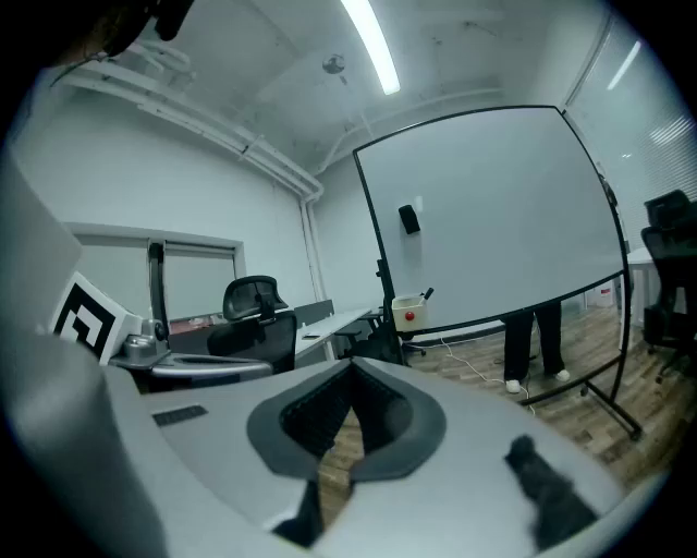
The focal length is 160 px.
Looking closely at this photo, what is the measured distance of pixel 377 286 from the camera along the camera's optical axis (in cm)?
249.9

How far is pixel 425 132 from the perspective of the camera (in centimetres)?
55.7

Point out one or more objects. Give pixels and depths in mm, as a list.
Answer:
- marker (427, 295): 493 mm

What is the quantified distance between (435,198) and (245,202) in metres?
1.983

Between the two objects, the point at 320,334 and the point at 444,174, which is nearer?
the point at 444,174

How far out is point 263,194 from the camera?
1902 millimetres

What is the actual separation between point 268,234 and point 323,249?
1.039 meters

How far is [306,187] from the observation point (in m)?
2.399

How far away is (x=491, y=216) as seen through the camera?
476mm

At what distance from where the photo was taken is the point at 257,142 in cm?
135.4

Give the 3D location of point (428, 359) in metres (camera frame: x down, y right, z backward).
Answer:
(1.055, 1.003, -1.892)

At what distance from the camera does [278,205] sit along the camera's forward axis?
7.023 feet

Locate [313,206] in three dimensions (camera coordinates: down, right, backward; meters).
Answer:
(-1.304, -0.695, -2.832)

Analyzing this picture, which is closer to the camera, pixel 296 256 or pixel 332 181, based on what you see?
pixel 296 256

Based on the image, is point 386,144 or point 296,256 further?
point 296,256

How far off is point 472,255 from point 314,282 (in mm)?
2230

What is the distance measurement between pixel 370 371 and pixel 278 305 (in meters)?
0.801

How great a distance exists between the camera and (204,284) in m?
1.223
